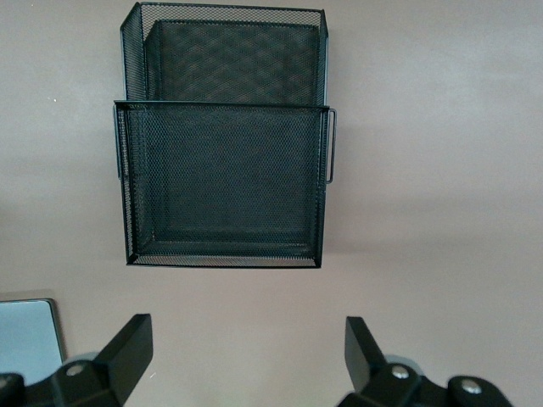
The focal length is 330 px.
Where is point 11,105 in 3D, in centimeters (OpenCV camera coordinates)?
(-41.0, -15.6, 50.9)

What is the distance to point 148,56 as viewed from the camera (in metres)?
0.46

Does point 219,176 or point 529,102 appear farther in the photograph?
point 529,102

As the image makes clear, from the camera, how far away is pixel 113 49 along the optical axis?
49.5cm

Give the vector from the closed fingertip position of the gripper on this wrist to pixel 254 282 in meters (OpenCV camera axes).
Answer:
(-0.022, 0.078, 0.415)

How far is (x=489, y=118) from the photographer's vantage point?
0.53 metres

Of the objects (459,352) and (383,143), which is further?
(459,352)

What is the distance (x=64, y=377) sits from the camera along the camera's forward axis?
102 mm

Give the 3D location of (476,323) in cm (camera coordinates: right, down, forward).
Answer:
(37.6, 22.0, 60.2)

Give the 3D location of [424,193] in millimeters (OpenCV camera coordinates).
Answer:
(254, -19, 551)

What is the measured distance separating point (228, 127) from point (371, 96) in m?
0.24

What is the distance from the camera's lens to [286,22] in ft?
1.61

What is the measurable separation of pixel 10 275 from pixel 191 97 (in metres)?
0.44

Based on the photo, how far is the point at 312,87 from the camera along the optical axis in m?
0.51

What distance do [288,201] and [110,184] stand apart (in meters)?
0.30

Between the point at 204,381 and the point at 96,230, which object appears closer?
the point at 96,230

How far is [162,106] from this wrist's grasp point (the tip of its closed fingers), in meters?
0.31

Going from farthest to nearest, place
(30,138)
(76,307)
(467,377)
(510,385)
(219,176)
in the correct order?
(510,385)
(76,307)
(30,138)
(219,176)
(467,377)

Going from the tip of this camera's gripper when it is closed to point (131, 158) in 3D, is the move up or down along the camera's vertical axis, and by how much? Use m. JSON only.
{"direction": "up", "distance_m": 0.118}

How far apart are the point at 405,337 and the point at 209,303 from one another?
0.37 meters

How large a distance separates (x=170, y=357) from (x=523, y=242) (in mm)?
668

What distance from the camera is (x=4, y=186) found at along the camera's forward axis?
535 mm

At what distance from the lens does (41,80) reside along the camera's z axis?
502mm

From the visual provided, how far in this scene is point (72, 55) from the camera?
0.50 meters

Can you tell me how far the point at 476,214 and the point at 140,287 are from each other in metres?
0.60

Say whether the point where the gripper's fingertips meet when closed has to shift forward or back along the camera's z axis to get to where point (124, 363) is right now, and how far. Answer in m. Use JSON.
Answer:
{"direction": "back", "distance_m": 0.043}

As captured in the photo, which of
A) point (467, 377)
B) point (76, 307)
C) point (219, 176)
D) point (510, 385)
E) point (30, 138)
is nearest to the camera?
point (467, 377)
